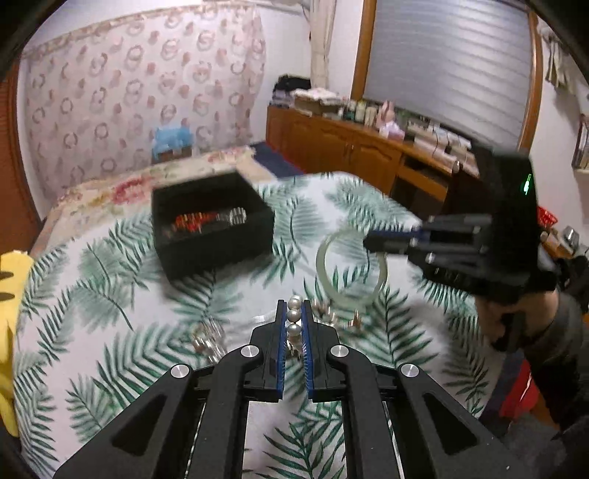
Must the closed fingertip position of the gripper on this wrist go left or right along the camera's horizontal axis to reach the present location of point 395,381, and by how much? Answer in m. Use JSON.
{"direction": "right", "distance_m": 0.035}

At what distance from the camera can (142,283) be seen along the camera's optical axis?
208mm

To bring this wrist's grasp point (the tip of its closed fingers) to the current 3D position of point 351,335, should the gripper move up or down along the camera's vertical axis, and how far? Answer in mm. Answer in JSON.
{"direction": "down", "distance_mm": 45}

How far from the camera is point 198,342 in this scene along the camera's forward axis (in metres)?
0.173

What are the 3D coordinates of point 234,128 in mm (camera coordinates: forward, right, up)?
(1892, -571, 1174)

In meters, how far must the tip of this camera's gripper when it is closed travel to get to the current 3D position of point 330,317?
0.092

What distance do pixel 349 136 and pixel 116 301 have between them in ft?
5.152

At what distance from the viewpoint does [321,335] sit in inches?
3.49

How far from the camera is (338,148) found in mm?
1498

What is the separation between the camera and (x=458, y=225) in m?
0.173

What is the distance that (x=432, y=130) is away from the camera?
1.273m

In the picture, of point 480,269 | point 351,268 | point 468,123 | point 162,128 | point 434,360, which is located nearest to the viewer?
point 480,269

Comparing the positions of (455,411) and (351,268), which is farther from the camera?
(351,268)

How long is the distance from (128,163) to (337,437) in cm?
220.3

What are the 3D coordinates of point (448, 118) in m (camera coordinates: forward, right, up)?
(1.120, 1.095, 0.933)

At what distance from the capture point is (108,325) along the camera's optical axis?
162 millimetres

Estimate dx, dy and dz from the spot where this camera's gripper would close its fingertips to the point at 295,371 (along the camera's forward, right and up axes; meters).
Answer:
(0.037, 0.001, -0.064)

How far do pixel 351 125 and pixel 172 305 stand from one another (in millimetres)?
1625

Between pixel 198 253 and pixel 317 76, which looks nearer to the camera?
pixel 198 253

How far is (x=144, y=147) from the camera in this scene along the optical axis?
1.507 m

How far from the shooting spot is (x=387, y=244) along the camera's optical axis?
186 mm

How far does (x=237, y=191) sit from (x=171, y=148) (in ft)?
5.732

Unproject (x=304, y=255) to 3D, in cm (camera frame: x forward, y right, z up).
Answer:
(27.4, 1.2, -0.5)

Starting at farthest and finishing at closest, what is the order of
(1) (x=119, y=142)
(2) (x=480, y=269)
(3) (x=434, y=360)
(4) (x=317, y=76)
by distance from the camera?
(4) (x=317, y=76) → (1) (x=119, y=142) → (3) (x=434, y=360) → (2) (x=480, y=269)

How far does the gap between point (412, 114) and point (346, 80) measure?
27.55 inches

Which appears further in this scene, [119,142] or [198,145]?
[198,145]

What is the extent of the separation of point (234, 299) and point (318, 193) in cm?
25.6
